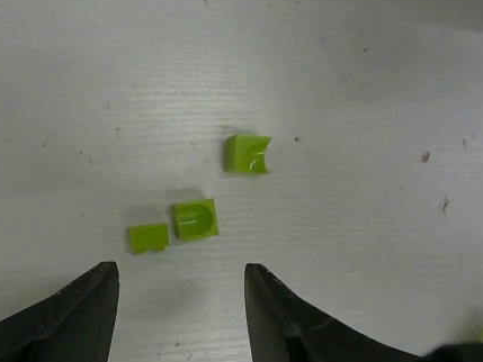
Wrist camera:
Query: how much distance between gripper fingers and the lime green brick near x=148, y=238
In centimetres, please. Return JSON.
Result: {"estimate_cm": 4.0}
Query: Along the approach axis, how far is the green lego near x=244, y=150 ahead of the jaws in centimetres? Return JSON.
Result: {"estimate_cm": 6.0}
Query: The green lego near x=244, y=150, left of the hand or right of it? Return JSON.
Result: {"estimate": "right"}
